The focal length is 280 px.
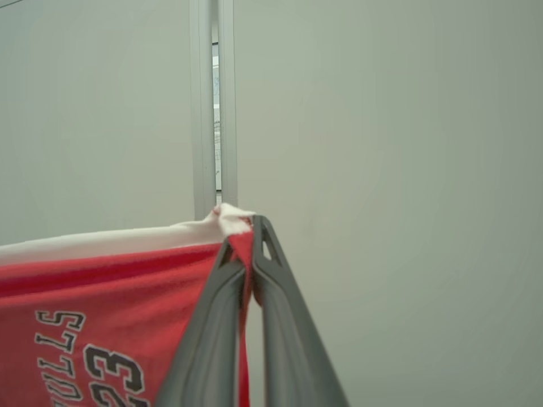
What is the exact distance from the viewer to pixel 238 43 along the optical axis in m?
0.446

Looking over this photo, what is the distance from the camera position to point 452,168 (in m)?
0.429

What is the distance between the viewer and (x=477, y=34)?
16.27 inches

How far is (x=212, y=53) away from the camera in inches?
17.89

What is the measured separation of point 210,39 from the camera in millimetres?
452

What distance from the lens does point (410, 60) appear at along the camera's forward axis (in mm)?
425

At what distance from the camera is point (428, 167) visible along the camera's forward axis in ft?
1.414
